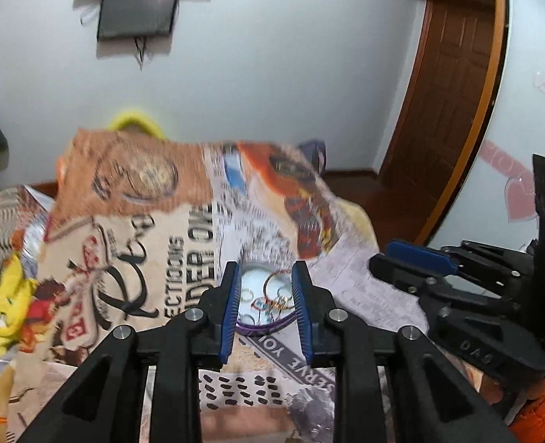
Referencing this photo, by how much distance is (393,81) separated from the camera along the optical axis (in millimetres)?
1658

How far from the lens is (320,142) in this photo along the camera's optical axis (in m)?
1.485

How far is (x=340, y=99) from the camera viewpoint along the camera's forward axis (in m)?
1.580

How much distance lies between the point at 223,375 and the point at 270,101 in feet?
4.866

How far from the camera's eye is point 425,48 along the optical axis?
133.8 centimetres

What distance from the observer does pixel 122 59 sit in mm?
850

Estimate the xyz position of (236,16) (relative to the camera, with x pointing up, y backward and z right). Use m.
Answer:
(1.101, -0.946, -0.192)

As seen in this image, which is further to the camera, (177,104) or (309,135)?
(309,135)

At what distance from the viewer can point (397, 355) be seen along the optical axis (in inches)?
2.55

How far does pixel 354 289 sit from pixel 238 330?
19.4 centimetres

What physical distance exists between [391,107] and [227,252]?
215.6 cm

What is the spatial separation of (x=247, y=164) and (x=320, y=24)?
1212mm

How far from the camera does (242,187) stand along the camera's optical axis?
2.126 ft

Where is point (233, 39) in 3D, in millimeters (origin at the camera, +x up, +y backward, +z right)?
(992, -1036, -211)

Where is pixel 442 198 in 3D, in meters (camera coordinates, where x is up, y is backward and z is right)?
(0.108, -1.038, 0.891)

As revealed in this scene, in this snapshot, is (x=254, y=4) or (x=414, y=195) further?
(x=414, y=195)

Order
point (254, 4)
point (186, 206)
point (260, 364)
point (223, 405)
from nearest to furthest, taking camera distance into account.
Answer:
point (223, 405), point (260, 364), point (186, 206), point (254, 4)

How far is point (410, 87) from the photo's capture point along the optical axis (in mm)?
1610

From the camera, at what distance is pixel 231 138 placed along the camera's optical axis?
4.730 ft

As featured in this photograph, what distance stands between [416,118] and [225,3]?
169.6 centimetres

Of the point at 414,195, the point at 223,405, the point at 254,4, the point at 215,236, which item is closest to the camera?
the point at 223,405

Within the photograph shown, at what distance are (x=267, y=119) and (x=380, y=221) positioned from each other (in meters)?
1.110

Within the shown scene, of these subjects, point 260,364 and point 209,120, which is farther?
point 209,120
